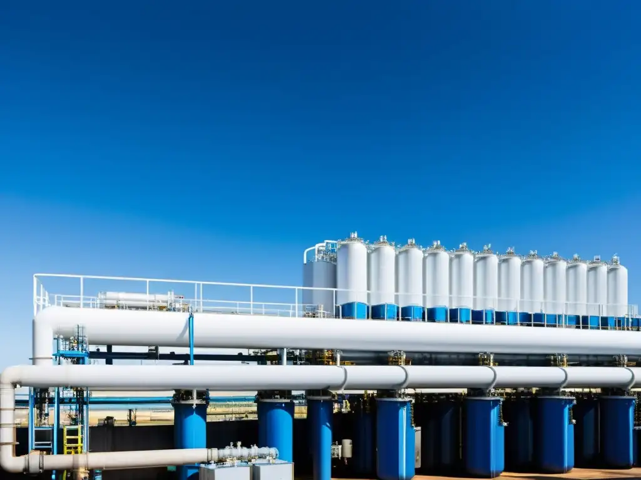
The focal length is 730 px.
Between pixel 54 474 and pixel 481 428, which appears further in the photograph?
pixel 481 428

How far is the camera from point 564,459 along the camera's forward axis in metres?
30.0

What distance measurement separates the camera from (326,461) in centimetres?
2588

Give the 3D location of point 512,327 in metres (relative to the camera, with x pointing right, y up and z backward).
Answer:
(8.00, -3.63, -30.36)

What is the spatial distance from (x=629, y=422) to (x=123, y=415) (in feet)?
100.0

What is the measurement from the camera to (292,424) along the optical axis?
2572cm

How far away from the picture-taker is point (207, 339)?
25031 millimetres

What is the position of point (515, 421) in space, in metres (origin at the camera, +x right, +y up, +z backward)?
(8.40, -7.83, -31.47)

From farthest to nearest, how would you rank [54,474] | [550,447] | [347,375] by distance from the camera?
[550,447] > [347,375] > [54,474]

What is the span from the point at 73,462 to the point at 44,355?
3456 millimetres

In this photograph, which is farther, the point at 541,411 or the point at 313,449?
the point at 541,411

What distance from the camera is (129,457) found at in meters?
21.4

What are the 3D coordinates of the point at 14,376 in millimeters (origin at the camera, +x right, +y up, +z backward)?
(-8615, -3846, -20547)

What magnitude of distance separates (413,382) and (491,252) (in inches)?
370

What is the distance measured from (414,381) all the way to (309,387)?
4077mm

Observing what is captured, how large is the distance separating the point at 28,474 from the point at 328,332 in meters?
10.9

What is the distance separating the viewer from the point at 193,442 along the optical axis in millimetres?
23859

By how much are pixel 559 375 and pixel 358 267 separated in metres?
9.26

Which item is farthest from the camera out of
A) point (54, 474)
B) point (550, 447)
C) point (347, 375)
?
point (550, 447)

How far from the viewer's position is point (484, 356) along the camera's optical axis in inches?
1161

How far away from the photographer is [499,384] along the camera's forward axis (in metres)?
28.7

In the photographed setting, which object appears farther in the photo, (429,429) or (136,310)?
(429,429)

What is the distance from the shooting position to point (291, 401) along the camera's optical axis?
25.8 meters
